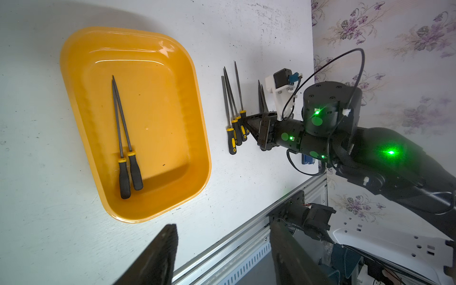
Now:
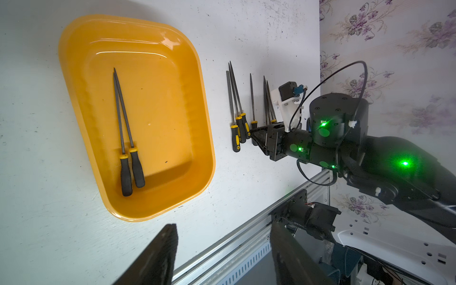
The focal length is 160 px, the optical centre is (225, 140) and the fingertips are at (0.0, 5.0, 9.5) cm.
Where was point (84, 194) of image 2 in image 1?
[84, 197]
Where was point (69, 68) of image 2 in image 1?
[69, 77]
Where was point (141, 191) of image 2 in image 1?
[139, 194]
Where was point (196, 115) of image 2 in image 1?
[192, 119]
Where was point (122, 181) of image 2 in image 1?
[121, 184]
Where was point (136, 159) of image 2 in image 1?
[134, 163]
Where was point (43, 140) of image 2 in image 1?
[44, 145]
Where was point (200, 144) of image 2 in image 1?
[196, 147]
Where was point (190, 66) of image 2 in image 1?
[186, 72]
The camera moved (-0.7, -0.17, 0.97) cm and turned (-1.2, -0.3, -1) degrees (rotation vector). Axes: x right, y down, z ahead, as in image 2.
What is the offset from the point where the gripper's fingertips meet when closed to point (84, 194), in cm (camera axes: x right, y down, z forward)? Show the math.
Match in image 1: (84, 197)
Lens distortion: small
Corrected for the turn = (84, 197) rotated by (1.2, 0.3, 1) degrees = (86, 191)
Parallax in y = 191 - 194 = -3 px, too small to triangulate
Depth ≈ 23.4 cm
Right of the camera ≈ -20.6 cm
Down from the camera ≈ 7.4 cm
From the fingertips = (right, down, depth) - fingertips = (-20.6, 7.4, 23.4) - (0.0, 5.0, 9.5) = (-20.6, 2.4, 13.9) cm
Would the fingertips close on that exact spot? no
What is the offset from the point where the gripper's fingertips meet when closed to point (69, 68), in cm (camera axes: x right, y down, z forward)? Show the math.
Match in image 1: (69, 77)
Lens distortion: small
Corrected for the turn = (69, 77) rotated by (1.2, 0.3, 1) degrees = (70, 71)
Parallax in y = 71 - 68 = 3 px, too small to triangulate
Depth ≈ 17.0 cm
Right of the camera ≈ -16.6 cm
Down from the camera ≈ -7.2 cm
From the fingertips = (right, down, depth) - fingertips = (-16.6, -7.2, 17.0) - (0.0, 5.0, 9.5) = (-16.6, -12.2, 7.5) cm
Would the fingertips close on that exact spot? no
